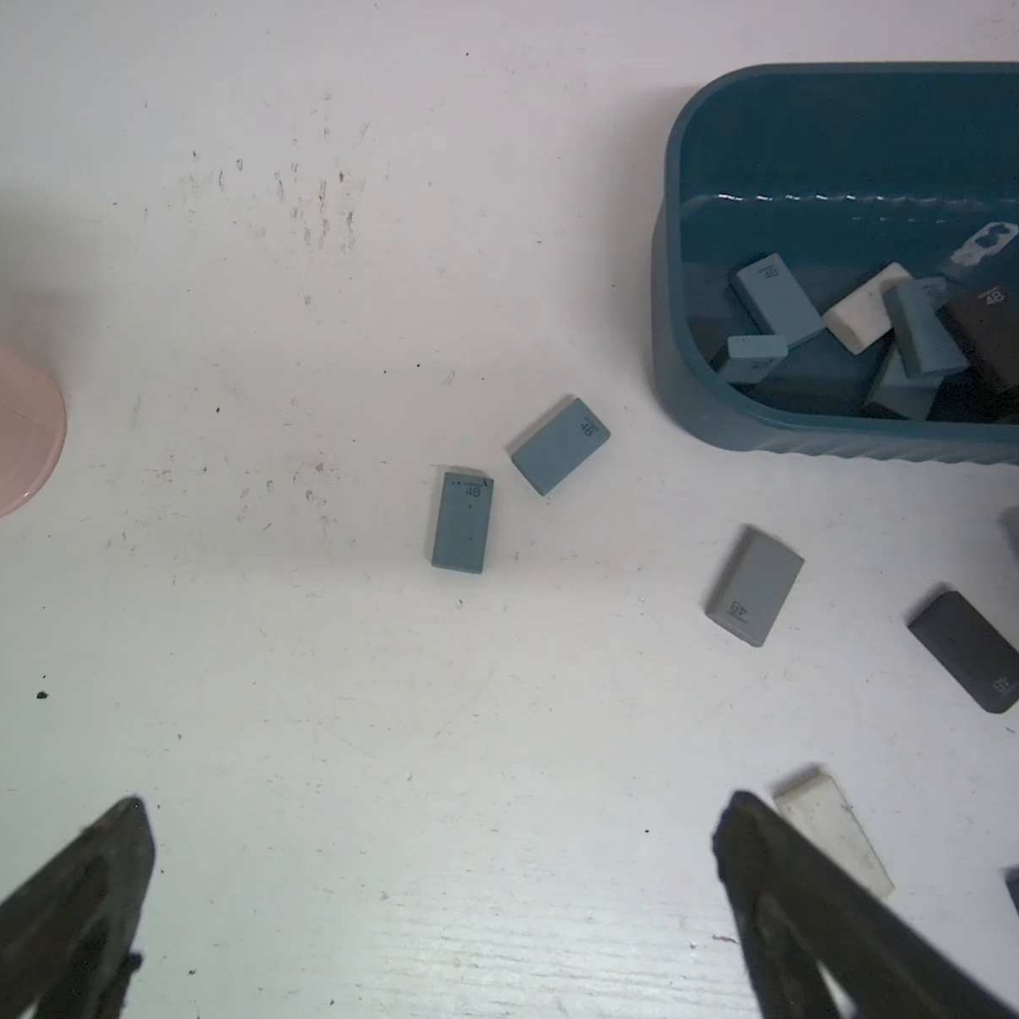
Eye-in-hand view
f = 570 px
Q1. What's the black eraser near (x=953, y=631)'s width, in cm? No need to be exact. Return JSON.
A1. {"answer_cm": 3}

